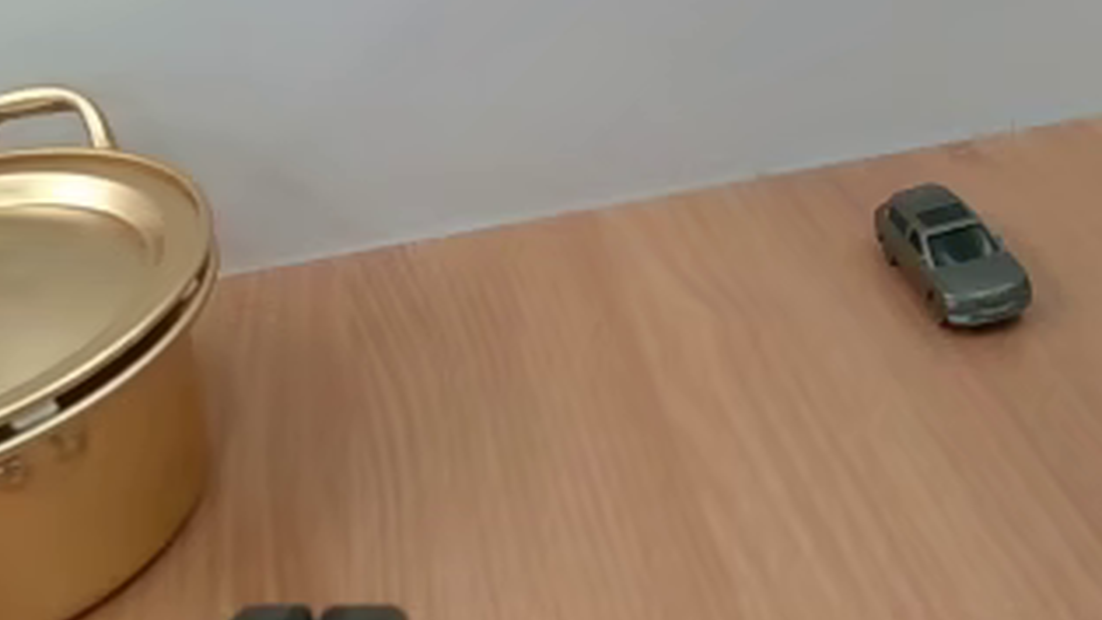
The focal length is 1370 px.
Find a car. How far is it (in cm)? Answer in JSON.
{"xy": [960, 267], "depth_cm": 39.6}
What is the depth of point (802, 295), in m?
0.43
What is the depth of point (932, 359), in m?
0.39
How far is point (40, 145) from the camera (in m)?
0.48
